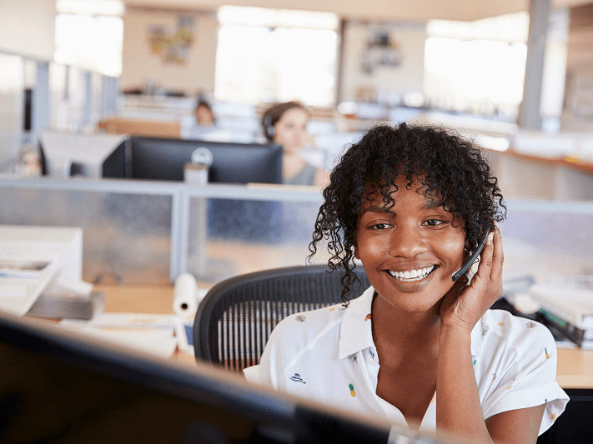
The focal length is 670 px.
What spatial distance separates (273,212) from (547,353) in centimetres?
121

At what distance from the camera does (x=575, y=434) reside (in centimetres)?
142

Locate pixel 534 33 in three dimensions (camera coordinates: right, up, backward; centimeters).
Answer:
(232, 184, -653)

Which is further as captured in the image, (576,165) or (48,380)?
(576,165)

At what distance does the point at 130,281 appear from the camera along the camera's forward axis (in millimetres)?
2034

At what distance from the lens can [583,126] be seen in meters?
8.82

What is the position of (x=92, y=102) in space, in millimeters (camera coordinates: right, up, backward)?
(-1830, 1076, -5964)

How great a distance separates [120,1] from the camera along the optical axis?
11214mm

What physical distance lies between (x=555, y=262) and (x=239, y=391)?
1.97 m

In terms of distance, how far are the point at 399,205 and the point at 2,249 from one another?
119cm

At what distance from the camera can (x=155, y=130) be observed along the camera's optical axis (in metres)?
5.18

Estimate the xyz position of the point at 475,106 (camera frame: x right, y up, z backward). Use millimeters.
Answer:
(2981, 1927, -11115)

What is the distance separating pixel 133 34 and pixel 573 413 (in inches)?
473

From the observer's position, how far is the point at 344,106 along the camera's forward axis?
1223cm

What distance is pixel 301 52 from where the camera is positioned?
40.9 ft

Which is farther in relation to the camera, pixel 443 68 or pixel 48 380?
pixel 443 68

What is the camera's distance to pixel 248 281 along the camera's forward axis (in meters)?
1.24

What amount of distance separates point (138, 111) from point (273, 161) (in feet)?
18.1

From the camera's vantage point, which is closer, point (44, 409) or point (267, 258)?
point (44, 409)

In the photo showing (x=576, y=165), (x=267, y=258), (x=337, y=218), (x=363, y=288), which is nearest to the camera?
(x=337, y=218)

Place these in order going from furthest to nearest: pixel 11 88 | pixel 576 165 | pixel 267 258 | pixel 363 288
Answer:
1. pixel 576 165
2. pixel 11 88
3. pixel 267 258
4. pixel 363 288

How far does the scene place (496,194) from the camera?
38.7 inches

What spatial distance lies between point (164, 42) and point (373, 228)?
39.4 ft
